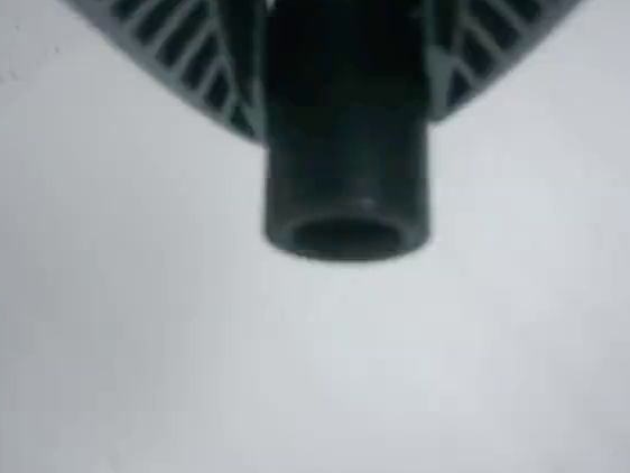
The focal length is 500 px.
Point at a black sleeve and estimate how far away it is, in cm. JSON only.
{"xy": [346, 169], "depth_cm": 7.0}
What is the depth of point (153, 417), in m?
0.221
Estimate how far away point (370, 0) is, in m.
0.075
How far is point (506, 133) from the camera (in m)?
0.213
